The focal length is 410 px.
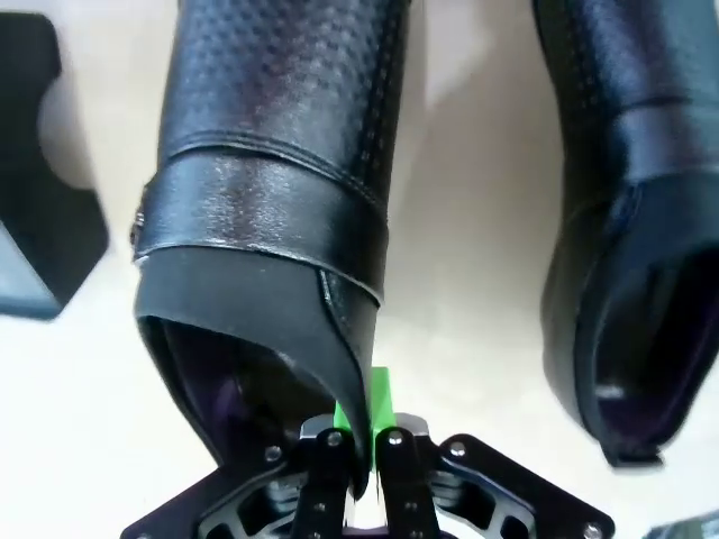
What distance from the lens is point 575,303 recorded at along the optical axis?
0.12 meters

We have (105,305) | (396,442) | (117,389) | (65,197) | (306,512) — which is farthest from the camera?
(117,389)

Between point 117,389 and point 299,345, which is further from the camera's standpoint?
point 117,389

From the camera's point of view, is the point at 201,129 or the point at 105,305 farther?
the point at 105,305

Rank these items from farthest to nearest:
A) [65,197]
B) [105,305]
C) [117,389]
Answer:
[117,389], [105,305], [65,197]

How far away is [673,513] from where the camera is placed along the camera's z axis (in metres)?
0.30

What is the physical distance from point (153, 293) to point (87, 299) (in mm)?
248

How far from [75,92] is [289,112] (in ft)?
0.64

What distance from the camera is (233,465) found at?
9.4 centimetres

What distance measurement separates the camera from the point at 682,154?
0.08 meters

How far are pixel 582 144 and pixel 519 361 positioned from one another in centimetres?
14.9

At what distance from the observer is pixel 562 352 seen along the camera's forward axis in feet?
0.44

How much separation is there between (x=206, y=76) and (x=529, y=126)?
13.4 centimetres

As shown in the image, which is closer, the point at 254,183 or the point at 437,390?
the point at 254,183

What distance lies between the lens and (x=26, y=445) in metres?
0.51

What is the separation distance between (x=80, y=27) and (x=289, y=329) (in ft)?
0.74

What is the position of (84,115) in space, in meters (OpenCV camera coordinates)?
(-0.164, -0.096, 0.190)

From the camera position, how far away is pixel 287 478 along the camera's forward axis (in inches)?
3.67

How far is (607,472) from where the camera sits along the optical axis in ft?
0.89

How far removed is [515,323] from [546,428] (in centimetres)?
10.0

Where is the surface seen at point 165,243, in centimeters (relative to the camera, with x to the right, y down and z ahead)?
(-4.3, -0.7, 8.3)

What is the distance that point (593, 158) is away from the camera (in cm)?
10.5

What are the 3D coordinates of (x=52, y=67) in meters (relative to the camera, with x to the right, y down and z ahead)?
(-0.183, -0.124, 0.169)
